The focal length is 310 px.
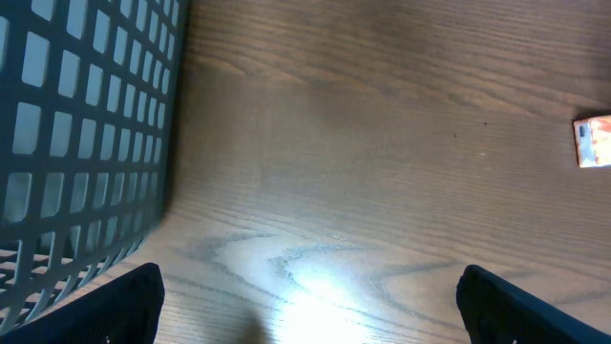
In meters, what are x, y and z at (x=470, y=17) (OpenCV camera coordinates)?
(0.192, -0.183, 0.363)

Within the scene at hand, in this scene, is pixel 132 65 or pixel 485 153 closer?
pixel 132 65

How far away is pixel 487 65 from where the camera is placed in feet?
1.185

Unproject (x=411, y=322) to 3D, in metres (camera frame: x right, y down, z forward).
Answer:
(0.121, 0.174, 0.359)

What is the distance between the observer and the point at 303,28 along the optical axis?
37.1cm

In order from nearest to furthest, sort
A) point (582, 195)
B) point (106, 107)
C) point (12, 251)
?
point (12, 251)
point (106, 107)
point (582, 195)

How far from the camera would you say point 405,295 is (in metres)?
0.360

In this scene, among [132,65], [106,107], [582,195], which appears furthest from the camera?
[582,195]

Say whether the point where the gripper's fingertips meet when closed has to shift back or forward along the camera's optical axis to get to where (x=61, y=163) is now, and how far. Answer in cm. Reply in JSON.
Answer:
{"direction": "forward", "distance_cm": 9.0}

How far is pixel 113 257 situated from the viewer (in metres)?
0.264

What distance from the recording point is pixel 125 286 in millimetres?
82

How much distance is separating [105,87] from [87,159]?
52mm

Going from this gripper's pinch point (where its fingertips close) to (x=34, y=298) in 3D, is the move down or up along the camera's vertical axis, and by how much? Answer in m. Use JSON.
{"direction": "down", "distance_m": 0.042}

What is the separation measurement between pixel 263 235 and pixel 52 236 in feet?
0.693

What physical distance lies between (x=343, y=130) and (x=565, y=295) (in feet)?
1.045

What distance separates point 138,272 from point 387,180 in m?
0.309

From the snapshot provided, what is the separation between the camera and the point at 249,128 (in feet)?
1.217

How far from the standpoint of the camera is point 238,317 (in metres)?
0.367

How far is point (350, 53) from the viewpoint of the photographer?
36.8 centimetres

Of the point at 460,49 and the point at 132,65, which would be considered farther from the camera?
the point at 460,49

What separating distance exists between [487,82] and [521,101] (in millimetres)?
45

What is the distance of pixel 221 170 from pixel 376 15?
0.856 ft

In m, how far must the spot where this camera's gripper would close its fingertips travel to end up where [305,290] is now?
0.289

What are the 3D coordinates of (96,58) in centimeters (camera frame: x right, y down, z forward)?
(-14.0, -7.6, 20.4)

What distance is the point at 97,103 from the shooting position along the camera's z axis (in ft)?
0.693

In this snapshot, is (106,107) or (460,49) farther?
(460,49)

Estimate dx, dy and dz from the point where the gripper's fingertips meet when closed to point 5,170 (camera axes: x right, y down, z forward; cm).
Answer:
(-14.5, -3.5, 5.3)
